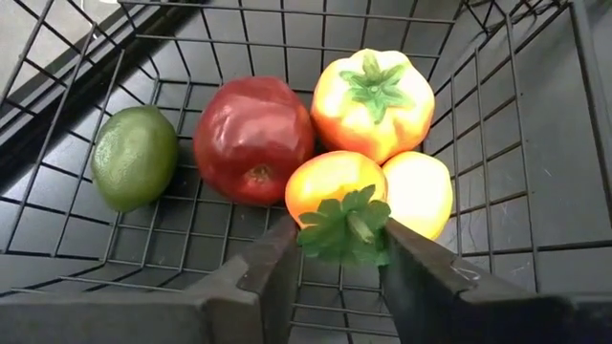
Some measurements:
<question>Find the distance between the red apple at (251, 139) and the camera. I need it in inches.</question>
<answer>~6.7 inches</answer>
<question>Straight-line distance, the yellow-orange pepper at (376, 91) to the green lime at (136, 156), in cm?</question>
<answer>~15.5 centimeters</answer>
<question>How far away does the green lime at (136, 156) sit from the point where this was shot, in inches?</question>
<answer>~7.7 inches</answer>
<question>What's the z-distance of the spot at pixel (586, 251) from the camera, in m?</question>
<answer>~0.215 meters</answer>
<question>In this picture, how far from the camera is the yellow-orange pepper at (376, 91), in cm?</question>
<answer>~18.6 centimeters</answer>
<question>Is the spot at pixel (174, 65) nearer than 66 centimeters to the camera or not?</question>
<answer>yes</answer>
